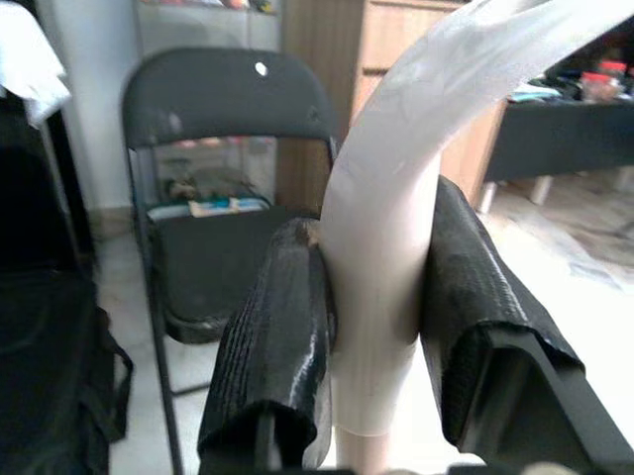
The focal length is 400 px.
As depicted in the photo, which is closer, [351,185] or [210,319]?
[351,185]

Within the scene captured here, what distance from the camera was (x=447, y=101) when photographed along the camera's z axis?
0.191ft

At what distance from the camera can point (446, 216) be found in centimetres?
7.8

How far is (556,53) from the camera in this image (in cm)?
6.0

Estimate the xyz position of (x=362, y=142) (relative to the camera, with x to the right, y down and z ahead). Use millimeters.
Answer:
(7, -14, 64)

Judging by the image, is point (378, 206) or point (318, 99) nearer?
point (378, 206)

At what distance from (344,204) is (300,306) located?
19mm

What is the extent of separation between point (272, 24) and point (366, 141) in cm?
117.5

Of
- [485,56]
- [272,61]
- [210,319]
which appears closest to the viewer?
[485,56]

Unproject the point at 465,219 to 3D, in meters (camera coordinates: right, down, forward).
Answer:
(0.028, -0.002, 0.078)

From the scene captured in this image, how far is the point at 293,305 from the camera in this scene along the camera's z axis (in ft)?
0.198

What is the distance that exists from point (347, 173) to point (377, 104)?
0.039 ft

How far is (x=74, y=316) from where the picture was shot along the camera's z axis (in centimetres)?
80.3

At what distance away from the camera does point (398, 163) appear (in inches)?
2.41

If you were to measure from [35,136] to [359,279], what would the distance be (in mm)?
936

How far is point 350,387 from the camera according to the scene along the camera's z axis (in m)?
0.091

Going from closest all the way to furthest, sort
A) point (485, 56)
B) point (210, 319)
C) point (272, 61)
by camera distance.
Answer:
point (485, 56) → point (210, 319) → point (272, 61)

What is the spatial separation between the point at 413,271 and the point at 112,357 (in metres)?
0.944

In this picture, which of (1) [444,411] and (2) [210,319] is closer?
(1) [444,411]

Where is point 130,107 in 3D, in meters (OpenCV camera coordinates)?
(-0.330, -0.211, 0.700)

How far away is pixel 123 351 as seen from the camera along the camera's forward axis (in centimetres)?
90.8

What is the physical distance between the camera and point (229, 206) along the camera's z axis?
1199 millimetres
